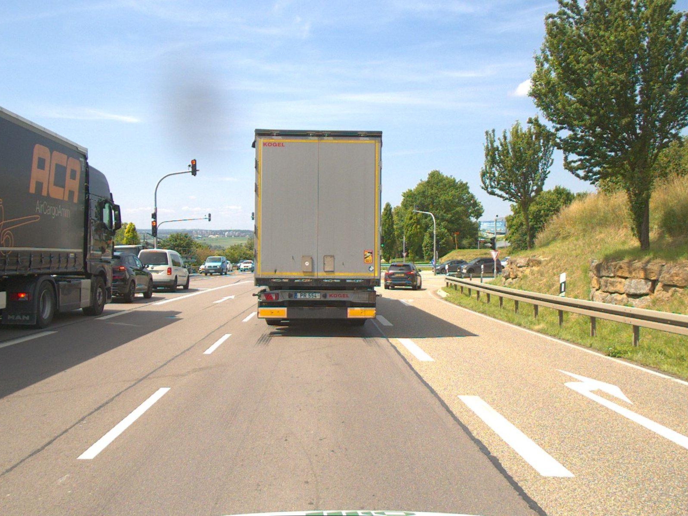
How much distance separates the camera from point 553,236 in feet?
106

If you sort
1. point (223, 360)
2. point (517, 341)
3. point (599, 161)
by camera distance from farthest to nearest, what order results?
point (599, 161)
point (517, 341)
point (223, 360)

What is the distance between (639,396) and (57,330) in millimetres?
11197

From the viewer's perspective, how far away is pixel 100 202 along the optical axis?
705 inches

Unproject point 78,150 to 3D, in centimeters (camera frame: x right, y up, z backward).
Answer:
(-622, 241, -1611)

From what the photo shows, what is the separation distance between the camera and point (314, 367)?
392 inches

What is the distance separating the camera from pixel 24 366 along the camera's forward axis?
9.56 meters

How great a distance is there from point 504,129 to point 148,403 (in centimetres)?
2608

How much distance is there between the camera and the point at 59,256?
15.0m

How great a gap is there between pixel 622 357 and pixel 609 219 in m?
15.3

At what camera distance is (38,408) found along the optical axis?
6997 millimetres

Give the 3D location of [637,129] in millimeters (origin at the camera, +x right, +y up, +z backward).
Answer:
(7586, 3173, -18204)

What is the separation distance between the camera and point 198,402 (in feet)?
24.4

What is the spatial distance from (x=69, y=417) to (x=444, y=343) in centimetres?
810

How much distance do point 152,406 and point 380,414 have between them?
2.38m

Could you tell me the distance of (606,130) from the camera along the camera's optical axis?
1808 cm

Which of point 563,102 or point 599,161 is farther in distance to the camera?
point 599,161

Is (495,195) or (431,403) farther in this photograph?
(495,195)

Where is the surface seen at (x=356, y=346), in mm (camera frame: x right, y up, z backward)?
(229, -1518, -12511)

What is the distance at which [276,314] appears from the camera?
1375 cm

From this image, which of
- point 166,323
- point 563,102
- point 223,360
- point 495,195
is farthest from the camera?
point 495,195

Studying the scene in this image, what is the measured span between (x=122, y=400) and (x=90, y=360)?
10.6ft

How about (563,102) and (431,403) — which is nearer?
(431,403)
